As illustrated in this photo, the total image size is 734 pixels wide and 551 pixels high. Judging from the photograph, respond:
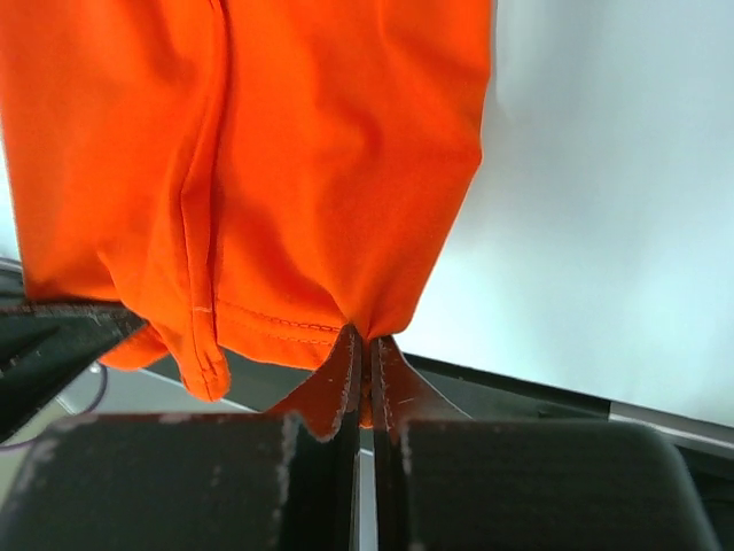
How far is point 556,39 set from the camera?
0.138m

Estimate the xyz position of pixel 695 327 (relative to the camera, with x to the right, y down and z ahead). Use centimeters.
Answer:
(12.9, 2.0, 17.7)

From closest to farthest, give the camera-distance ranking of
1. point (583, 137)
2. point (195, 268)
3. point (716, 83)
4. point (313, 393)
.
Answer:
point (313, 393) < point (716, 83) < point (583, 137) < point (195, 268)

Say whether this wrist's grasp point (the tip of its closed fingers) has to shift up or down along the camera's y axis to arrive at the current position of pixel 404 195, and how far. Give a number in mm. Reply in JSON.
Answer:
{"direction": "up", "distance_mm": 46}

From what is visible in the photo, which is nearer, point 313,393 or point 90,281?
point 313,393

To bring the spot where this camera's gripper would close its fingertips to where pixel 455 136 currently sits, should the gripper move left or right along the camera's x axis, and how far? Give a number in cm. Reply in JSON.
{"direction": "right", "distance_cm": 3.0}

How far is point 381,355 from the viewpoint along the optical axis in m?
0.111

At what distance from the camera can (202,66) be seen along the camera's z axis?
173 millimetres

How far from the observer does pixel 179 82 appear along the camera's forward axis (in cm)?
17.7

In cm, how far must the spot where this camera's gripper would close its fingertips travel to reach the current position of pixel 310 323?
3.1

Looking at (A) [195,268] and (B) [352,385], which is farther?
(A) [195,268]

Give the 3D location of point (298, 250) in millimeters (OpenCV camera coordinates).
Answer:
(-28, -11, 172)

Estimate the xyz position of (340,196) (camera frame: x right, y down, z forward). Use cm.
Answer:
(-1.2, -2.9, 16.2)

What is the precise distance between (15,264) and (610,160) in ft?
1.922

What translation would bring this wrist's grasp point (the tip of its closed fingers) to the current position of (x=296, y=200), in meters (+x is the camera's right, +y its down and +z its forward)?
(-0.028, -0.047, 0.021)

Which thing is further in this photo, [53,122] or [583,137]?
[53,122]

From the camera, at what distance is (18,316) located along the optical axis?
180mm

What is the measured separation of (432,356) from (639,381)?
0.345 ft

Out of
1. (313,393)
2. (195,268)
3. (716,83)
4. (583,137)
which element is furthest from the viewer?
(195,268)

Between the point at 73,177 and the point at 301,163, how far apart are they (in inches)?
4.01

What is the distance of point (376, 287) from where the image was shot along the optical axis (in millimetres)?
145

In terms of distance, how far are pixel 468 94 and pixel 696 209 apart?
0.086 metres

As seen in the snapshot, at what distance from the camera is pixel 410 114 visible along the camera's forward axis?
0.155 meters

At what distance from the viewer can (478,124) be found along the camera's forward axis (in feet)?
0.510

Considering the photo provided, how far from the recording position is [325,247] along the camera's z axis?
0.162 m

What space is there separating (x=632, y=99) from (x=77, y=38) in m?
0.206
